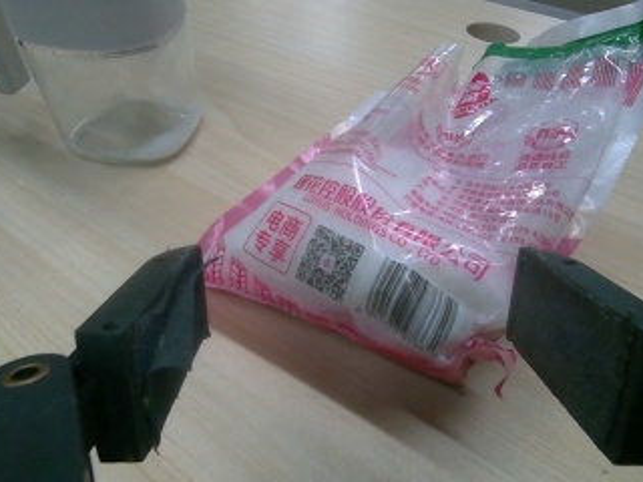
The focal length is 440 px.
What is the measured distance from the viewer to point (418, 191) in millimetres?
165

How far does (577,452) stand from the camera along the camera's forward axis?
155mm

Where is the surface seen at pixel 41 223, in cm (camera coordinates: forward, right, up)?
(21.9, -14.2, 0.9)

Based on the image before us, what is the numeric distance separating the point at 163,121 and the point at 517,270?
0.699ft

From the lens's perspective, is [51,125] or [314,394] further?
[51,125]

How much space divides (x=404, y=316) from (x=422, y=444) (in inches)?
2.02

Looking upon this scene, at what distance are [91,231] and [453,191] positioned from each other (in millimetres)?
173

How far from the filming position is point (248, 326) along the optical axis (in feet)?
0.605

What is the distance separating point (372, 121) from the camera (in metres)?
0.183

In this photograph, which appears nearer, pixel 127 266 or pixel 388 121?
pixel 388 121

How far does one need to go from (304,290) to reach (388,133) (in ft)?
0.245

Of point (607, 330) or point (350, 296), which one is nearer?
point (607, 330)

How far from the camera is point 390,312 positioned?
0.468 ft

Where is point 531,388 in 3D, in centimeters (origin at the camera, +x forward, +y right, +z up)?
(17.1, 8.2, -5.8)

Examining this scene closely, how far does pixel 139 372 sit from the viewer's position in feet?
0.210

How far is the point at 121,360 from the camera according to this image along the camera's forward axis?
2.44 inches

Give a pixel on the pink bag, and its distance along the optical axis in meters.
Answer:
(414, 211), 0.156 meters

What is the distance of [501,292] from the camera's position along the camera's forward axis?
136mm
